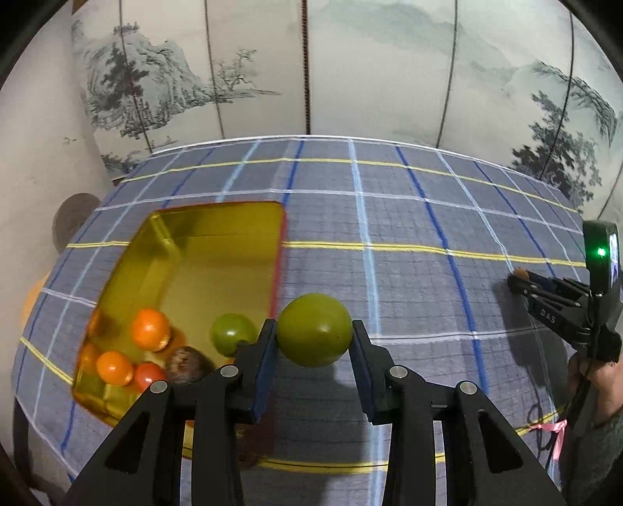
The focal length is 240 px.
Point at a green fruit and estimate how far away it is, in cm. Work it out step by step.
Location: (314, 325)
Endpoints: (276, 330), (352, 330)
Size in the image = 352 - 276 = 76 px
Real size ≈ 3.4 cm
Depth = focal length × real size / size in the image = 240 × 3.4 / 76 = 10.7 cm
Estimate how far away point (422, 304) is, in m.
0.21
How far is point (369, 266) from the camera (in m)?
0.25
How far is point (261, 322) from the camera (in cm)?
20.7
